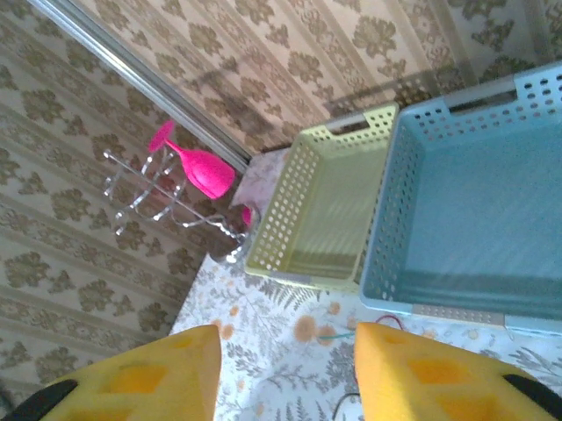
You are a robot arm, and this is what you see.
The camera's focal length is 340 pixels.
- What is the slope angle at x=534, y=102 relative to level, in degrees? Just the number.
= 83
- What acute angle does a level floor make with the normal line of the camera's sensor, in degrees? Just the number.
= 36
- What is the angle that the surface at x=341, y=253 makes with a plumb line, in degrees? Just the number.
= 89
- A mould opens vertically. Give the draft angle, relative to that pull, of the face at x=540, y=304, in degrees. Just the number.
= 89
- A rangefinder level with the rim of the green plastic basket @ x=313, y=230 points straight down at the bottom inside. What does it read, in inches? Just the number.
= 3.1
